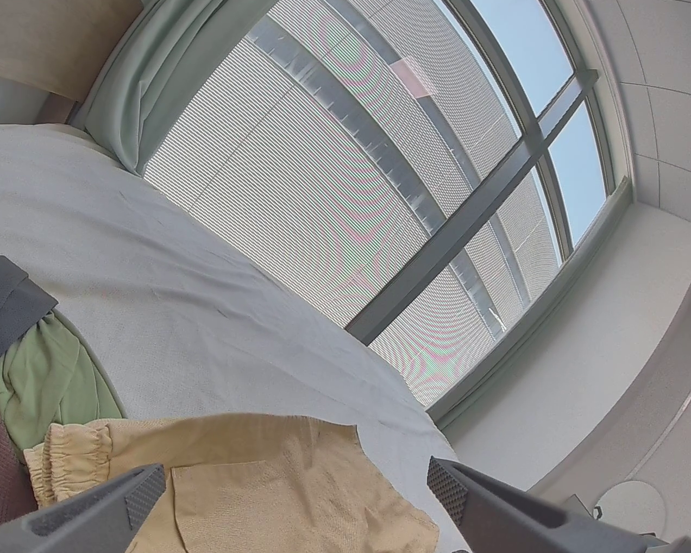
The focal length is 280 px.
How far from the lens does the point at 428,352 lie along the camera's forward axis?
1.709 metres

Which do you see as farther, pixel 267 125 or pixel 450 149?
pixel 450 149

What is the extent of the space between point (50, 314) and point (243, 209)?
992 mm

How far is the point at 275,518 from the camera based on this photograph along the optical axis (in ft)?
0.587

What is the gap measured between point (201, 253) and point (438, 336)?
1.458 metres

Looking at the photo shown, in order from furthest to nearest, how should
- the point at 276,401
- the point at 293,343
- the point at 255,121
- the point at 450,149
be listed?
the point at 450,149, the point at 255,121, the point at 293,343, the point at 276,401

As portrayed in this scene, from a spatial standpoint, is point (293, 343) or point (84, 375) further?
point (293, 343)

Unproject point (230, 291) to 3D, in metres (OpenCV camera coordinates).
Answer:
(-0.259, 0.029, 0.601)

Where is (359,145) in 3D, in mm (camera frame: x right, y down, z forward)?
(71, -560, 1183)

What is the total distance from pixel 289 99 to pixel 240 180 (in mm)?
365

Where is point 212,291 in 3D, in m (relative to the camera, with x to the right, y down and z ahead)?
(-0.263, 0.025, 0.518)

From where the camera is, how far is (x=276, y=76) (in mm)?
943

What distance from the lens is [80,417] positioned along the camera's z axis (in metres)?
0.115

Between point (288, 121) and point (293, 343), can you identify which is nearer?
point (293, 343)

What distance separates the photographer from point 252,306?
63.7 cm

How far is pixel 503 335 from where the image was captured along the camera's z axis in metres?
1.876

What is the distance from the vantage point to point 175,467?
137mm

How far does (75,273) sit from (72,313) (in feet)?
0.229

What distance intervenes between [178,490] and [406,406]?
1.053 meters

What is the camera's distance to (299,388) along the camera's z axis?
1.583 feet

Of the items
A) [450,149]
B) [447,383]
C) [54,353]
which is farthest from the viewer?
[447,383]

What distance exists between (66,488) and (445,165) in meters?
1.616

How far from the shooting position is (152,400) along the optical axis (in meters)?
0.205
